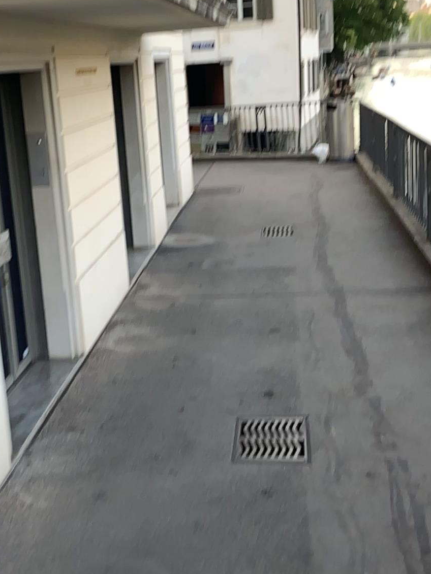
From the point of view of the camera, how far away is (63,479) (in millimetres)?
4284

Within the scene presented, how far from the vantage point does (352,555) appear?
3.57 meters

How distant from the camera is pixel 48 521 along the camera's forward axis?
392 cm

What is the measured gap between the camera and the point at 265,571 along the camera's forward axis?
137 inches

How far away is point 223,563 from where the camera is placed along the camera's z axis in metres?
3.55

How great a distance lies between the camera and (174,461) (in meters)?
4.45

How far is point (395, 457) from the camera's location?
4.37 m
